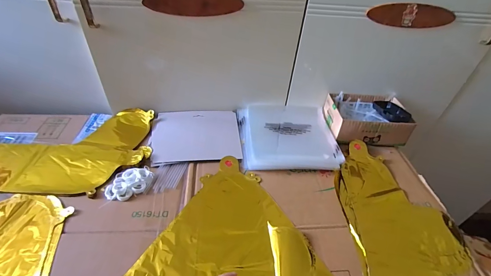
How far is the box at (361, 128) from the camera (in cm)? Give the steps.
Opposite edges: (324, 117), (417, 124)
True size ≈ 24.0 cm
Apparent size = √((417 − 324)² + (124 − 117)²) = 93 px
Focal length ≈ 270 px
Depth = focal length × true size ÷ apparent size = 270 × 24.0 ÷ 93 = 69.7 cm
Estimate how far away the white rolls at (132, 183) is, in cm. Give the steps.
Opposite edges: (104, 196), (153, 172)
True size ≈ 10.6 cm
Apparent size = √((153 − 104)² + (196 − 172)²) = 55 px
Depth = focal length × true size ÷ apparent size = 270 × 10.6 ÷ 55 = 52.0 cm
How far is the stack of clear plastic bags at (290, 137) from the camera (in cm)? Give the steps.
Opposite edges: (242, 148), (340, 148)
True size ≈ 24.1 cm
Apparent size = 340 − 242 = 98 px
Depth = focal length × true size ÷ apparent size = 270 × 24.1 ÷ 98 = 66.4 cm
